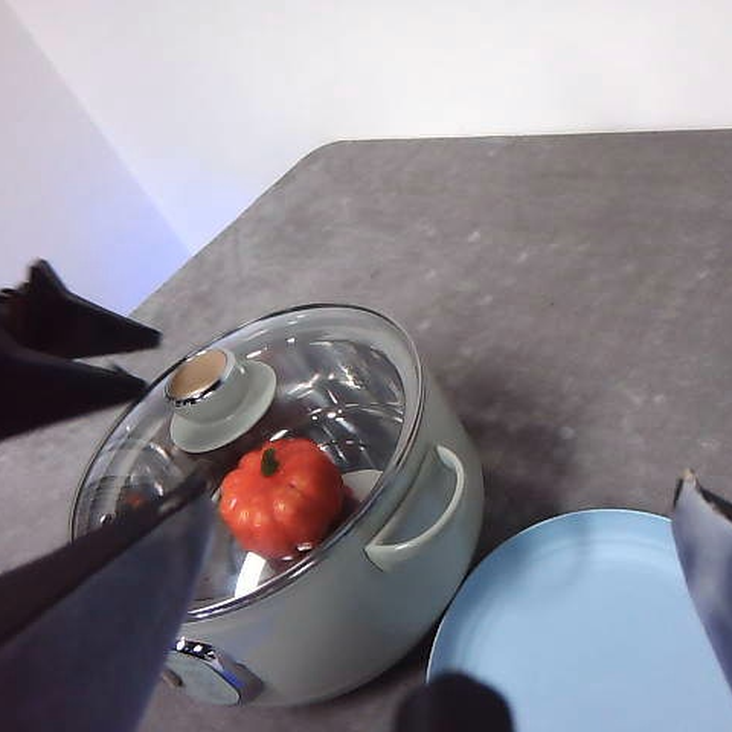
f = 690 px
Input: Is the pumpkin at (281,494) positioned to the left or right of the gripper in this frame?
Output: left
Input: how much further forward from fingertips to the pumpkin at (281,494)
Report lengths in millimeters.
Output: 257
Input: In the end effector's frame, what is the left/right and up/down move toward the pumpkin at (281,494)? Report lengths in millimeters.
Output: 101 to the left, 160 down
